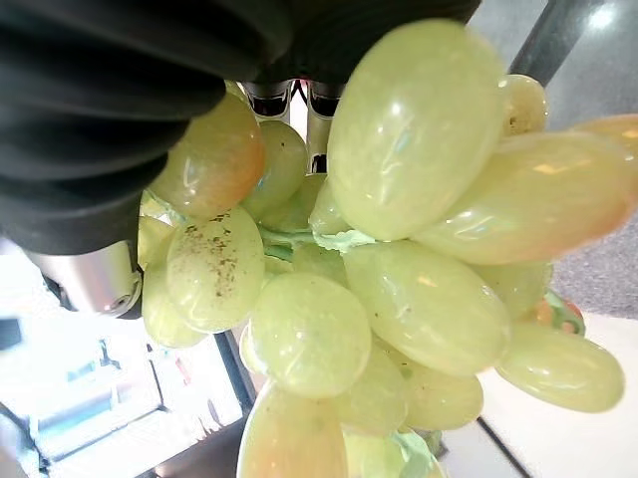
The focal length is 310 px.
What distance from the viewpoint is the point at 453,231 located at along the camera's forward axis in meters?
0.064

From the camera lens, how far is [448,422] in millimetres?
90

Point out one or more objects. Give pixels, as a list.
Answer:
- fruit (400,250)

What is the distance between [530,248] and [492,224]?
0.010 m

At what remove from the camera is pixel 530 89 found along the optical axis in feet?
0.264

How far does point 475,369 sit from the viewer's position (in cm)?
7.1

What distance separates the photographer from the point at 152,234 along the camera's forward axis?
3.35 inches

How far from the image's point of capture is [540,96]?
0.082m

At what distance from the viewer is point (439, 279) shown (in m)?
0.067

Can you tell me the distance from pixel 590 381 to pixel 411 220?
2.40 inches

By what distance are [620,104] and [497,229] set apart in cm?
51.7

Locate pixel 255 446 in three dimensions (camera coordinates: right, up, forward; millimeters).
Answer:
(-11, -42, 71)

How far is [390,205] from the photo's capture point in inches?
2.38

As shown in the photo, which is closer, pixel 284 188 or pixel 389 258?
pixel 389 258

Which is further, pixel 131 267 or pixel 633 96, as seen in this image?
pixel 633 96

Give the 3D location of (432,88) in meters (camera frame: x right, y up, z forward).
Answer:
(0.019, 0.025, 0.048)

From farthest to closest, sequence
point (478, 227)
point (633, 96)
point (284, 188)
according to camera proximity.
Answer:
point (633, 96) > point (284, 188) > point (478, 227)

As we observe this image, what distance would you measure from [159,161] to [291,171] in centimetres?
4.3
